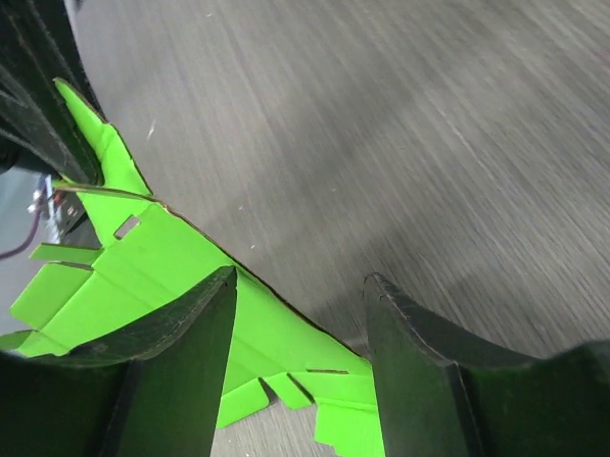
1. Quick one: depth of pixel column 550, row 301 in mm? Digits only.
182
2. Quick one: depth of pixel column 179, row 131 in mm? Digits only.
380
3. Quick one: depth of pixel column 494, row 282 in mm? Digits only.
197
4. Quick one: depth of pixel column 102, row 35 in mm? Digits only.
519
